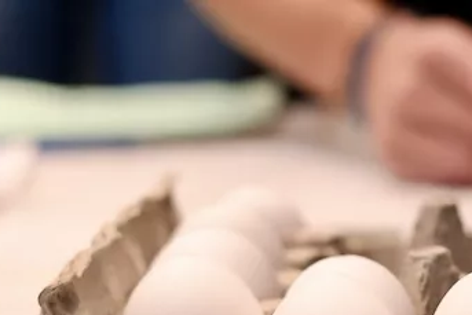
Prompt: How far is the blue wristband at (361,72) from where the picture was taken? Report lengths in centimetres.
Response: 97.9 centimetres

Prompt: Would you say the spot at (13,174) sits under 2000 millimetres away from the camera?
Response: yes

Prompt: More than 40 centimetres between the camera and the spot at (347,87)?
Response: yes

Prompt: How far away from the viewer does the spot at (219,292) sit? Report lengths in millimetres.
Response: 566 millimetres

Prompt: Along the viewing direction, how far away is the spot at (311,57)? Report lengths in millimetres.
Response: 1003 millimetres

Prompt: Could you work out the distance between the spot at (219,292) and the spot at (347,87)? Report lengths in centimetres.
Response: 45.3 centimetres

